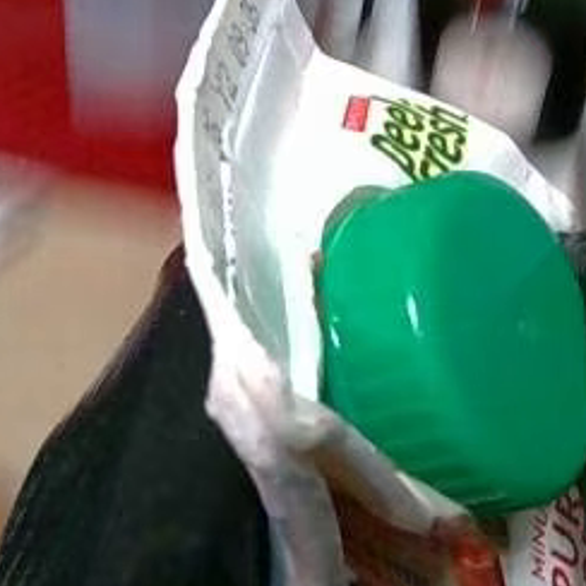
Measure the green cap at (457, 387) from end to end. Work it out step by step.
Actual span: about 2.5 cm
Endpoints: (435, 179), (470, 511)
Apparent span = sqrt((470 - 435)^2 + (511 - 179)^2) = 334 px
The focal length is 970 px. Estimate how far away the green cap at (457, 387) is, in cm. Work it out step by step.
Depth = focal length * actual span / apparent span = 970 * 2.5 / 334 = 7.3 cm
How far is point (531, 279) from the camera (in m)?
0.080
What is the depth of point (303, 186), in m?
0.088
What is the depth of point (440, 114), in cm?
10.8
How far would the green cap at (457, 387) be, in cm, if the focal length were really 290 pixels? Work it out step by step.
Depth = focal length * actual span / apparent span = 290 * 2.5 / 334 = 2.2 cm
